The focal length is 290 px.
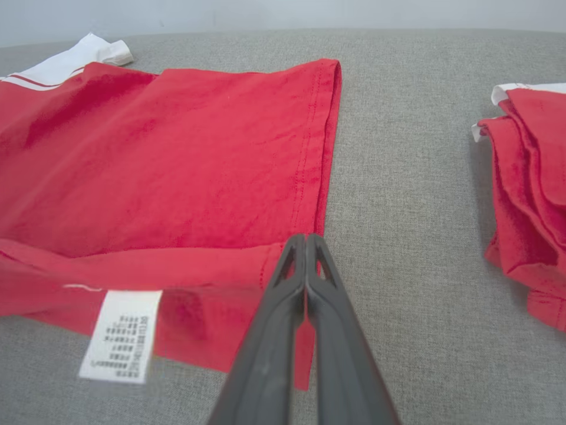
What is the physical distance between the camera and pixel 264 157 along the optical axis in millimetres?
218

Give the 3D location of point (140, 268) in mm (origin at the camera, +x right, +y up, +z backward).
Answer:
(-59, -23, -127)

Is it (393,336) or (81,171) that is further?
(81,171)

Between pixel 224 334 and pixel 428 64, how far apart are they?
0.274 m

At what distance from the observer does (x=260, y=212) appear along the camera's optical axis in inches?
7.72

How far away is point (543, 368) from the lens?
0.132 meters

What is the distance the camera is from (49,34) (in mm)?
586

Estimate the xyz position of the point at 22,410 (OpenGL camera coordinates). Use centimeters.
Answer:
(-15.5, -11.7, -17.8)

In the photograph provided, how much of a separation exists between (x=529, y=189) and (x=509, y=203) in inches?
0.45

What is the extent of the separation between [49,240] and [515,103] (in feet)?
1.047

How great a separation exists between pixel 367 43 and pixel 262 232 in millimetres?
227

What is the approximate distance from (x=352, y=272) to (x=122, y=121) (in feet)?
0.719

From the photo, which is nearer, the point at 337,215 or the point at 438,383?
the point at 438,383

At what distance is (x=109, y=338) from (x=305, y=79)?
0.713 ft

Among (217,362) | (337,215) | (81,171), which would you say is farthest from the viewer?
(81,171)

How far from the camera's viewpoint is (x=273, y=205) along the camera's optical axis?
0.196 m

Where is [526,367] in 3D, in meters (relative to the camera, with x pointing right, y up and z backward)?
(0.126, -0.081, -0.134)

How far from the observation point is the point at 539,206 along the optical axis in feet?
0.407

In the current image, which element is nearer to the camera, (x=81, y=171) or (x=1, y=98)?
(x=81, y=171)

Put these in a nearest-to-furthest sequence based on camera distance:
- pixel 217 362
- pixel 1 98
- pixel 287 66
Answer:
pixel 217 362, pixel 287 66, pixel 1 98

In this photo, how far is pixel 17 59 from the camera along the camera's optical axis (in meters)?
0.391

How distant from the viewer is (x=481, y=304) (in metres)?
0.150

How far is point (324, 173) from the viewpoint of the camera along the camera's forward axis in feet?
0.664
